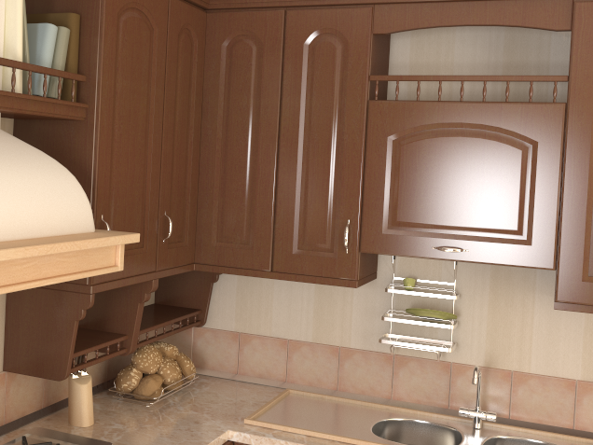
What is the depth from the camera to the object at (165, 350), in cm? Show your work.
Edge pixels: (151, 345), (180, 353)
Physical size parallel to the image plane ≈ 11.2 cm
Size in pixels = √((180 - 151)² + (353 - 345)²) = 30 px
Focal length ≈ 830 px
Depth = focal length · physical size / size in pixels = 830 · 11.2 / 30 = 309.9 cm
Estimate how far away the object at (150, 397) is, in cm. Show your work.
Edge pixels: (132, 394), (163, 393)
Physical size parallel to the image plane ≈ 11.3 cm
Size in pixels = √((163 - 132)² + (394 - 393)²) = 31 px
Depth = focal length · physical size / size in pixels = 830 · 11.3 / 31 = 302.5 cm
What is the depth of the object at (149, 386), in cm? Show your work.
Edge pixels: (134, 390), (162, 390)
Physical size parallel to the image plane ≈ 10.1 cm
Size in pixels = 162 - 134 = 28 px
Depth = focal length · physical size / size in pixels = 830 · 10.1 / 28 = 299.4 cm
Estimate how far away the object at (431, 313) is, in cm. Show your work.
Edge pixels: (405, 310), (456, 316)
Physical size parallel to the image plane ≈ 17.7 cm
Size in pixels = √((456 - 405)² + (316 - 310)²) = 51 px
Depth = focal length · physical size / size in pixels = 830 · 17.7 / 51 = 288.1 cm
